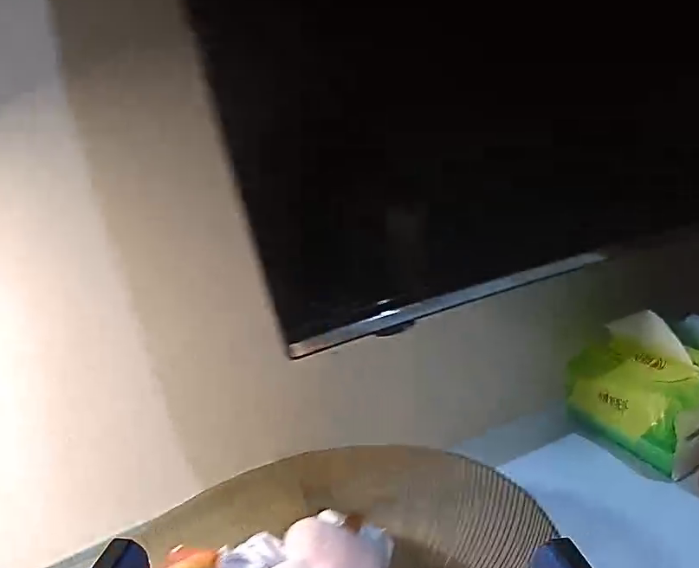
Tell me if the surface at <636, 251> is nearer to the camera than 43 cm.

Yep.

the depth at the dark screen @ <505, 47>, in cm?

Approximately 28.1 cm.

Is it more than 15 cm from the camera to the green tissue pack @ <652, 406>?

Yep.

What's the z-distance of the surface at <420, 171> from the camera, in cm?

Approximately 28.3 cm.

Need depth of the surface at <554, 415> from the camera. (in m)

Approximately 0.451 m.

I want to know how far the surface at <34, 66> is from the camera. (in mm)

Approximately 309 mm.

